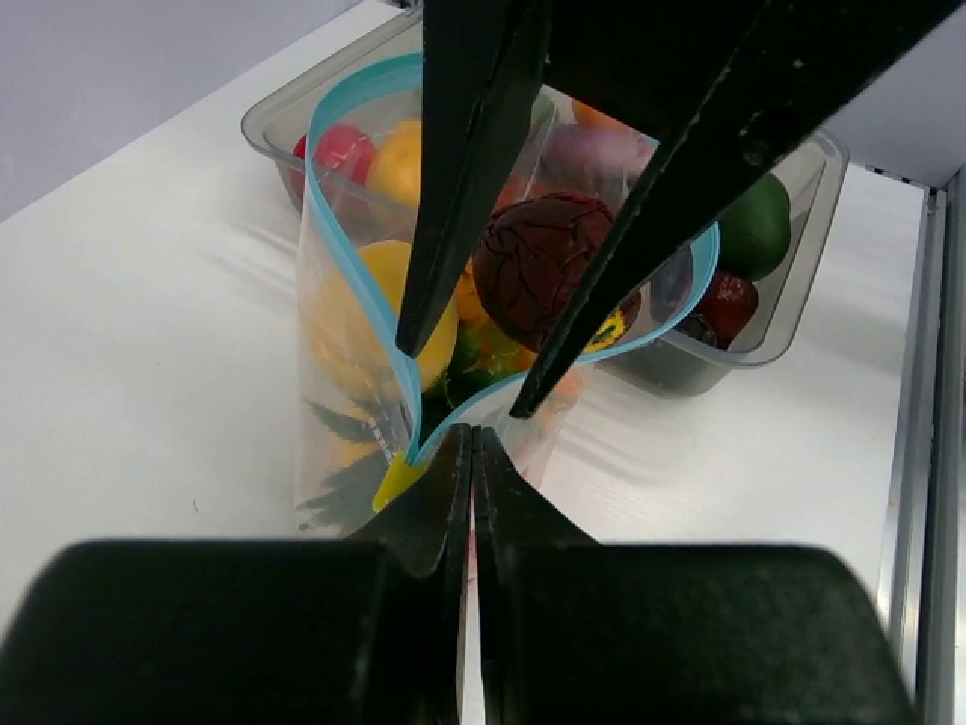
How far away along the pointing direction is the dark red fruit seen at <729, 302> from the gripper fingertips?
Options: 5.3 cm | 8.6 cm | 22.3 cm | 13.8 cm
22.3 cm
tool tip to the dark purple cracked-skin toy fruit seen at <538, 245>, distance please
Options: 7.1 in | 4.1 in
4.1 in
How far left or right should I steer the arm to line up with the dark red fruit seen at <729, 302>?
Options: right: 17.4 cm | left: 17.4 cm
right: 17.4 cm
